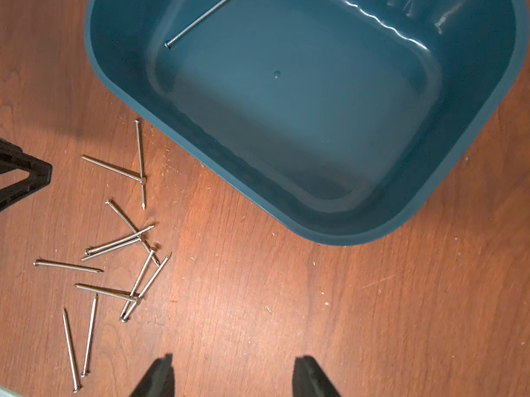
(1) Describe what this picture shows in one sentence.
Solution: Metal nails lie scattered on a brown wood-grain surface beside a dark teal plastic bin that has a nail in it, with dark gripper parts at the edges of the view.
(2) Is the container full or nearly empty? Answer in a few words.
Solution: Nearly empty
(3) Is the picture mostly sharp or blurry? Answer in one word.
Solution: Sharp
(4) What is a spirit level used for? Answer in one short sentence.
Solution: It is used to check whether a surface is perfectly horizontal or vertical.
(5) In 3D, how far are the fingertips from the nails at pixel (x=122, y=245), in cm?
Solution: 19.8
